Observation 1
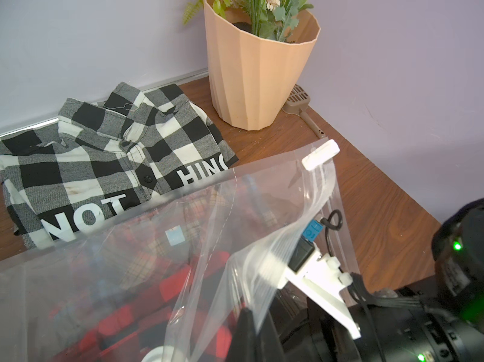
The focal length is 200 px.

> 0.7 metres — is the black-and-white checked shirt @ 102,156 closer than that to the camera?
yep
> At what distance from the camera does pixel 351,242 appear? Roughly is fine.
0.36 metres
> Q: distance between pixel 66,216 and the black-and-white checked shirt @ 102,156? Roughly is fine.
0.10 metres
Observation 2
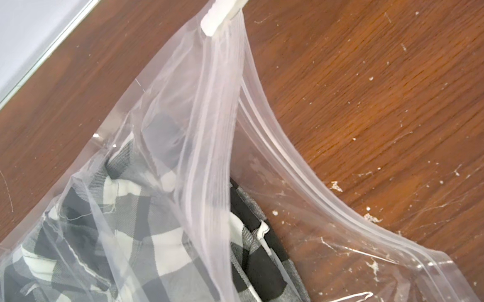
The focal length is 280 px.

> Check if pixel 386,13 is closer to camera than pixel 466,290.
nope
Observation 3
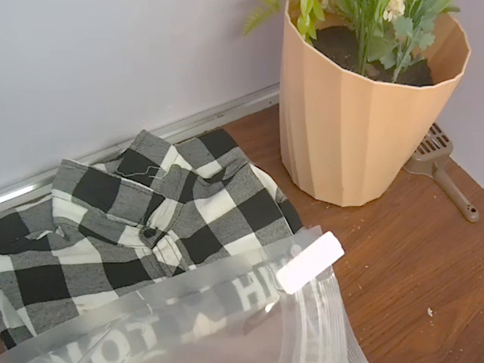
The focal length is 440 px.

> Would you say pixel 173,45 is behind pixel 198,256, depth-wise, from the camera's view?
yep
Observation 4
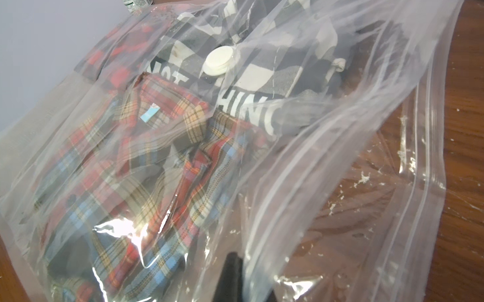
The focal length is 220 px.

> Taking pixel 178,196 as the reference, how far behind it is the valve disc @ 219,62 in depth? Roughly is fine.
0.06 metres
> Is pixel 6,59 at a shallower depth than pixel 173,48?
nope
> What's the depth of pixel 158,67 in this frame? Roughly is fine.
0.34 metres
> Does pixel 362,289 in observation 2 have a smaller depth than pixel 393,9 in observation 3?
yep
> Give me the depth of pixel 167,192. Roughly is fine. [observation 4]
0.22 metres
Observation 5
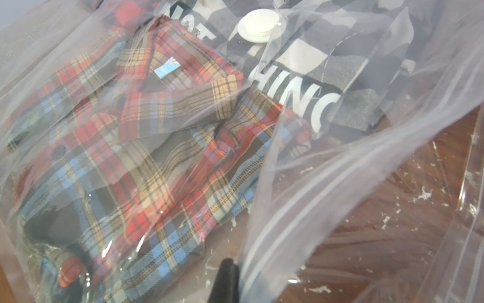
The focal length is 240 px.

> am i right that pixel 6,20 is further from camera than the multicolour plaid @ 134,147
yep
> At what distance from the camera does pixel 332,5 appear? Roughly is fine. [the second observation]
0.27 metres
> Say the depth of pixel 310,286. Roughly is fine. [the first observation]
0.14 metres
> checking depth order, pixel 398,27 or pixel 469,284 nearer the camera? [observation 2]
pixel 469,284
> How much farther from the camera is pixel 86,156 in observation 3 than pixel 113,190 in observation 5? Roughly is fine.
0.35 metres
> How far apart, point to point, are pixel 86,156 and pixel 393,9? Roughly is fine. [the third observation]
0.38 metres
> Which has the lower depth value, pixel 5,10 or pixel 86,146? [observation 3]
pixel 5,10
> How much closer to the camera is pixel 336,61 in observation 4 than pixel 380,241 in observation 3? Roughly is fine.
0.30 metres
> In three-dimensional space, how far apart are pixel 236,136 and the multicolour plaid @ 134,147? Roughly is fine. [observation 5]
0.10 metres
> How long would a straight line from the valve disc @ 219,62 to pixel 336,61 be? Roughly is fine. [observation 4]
0.14 metres
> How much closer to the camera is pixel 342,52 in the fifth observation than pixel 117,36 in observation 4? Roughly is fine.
0.33 metres
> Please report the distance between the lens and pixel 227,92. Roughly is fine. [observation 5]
0.24 metres
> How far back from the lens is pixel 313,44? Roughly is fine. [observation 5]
0.25 metres
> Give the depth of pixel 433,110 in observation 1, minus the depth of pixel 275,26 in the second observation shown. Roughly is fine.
0.10 metres
